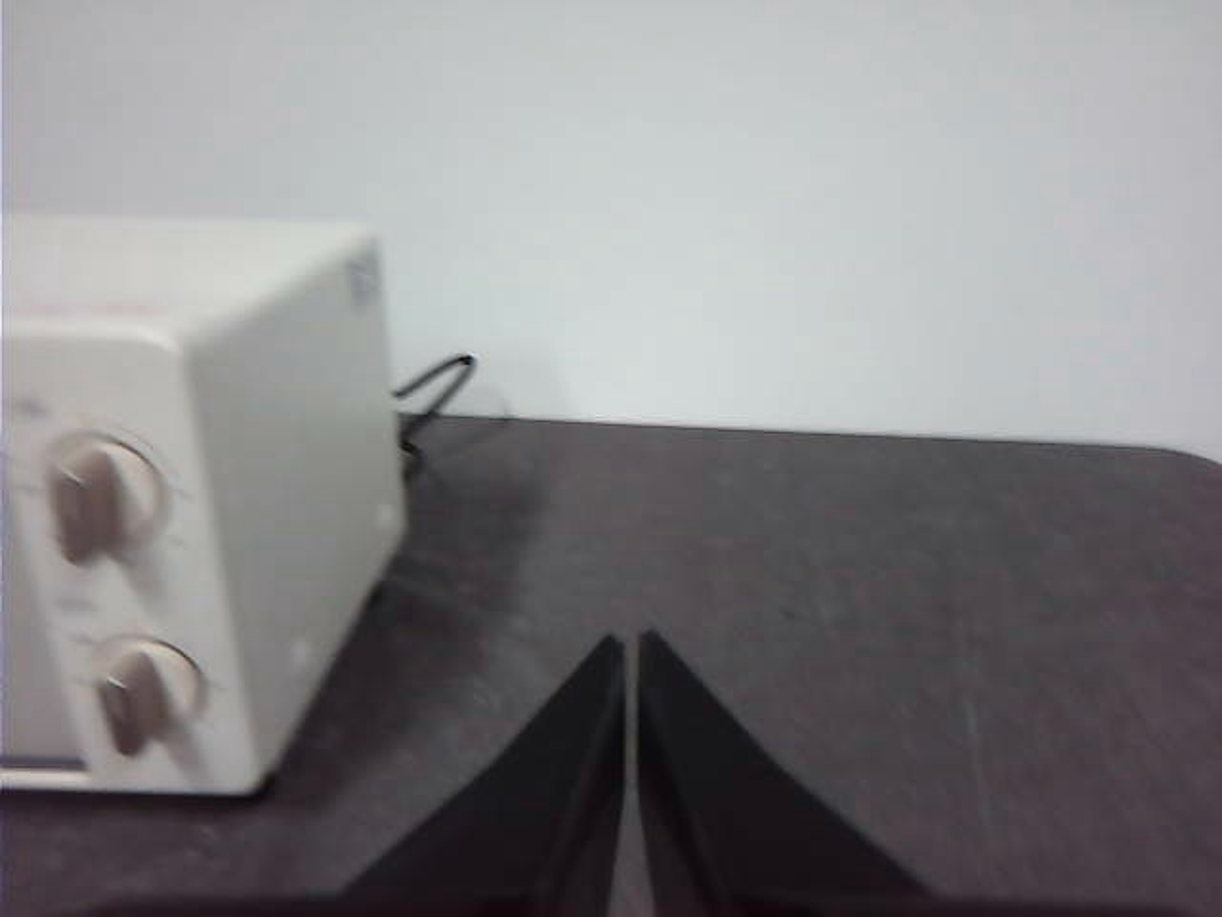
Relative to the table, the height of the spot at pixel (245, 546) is twelve centimetres.
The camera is twenty-eight centimetres above the table.
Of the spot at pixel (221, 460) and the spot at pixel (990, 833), the spot at pixel (990, 833) is lower.
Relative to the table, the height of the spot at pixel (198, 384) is nineteen centimetres.
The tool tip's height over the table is twenty centimetres.
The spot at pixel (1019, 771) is zero centimetres above the table.
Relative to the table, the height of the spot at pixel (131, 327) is twenty-one centimetres.
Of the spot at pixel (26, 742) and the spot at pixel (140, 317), the spot at pixel (26, 742) is lower.
